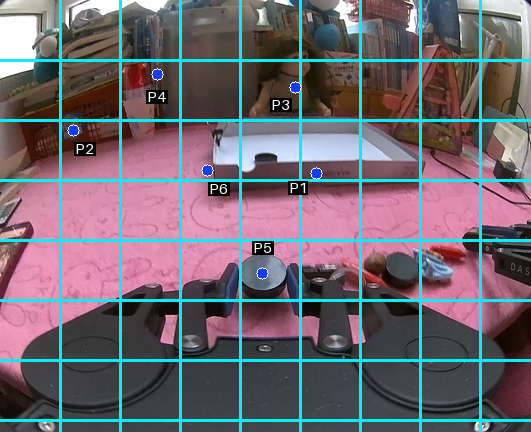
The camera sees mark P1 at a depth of 11.6 in.
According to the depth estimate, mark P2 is 19.3 in from the camera.
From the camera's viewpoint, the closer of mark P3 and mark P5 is mark P5.
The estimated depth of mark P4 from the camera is 19.6 in.
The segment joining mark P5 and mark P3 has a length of 18.9 in.
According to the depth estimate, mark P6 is 13.7 in from the camera.
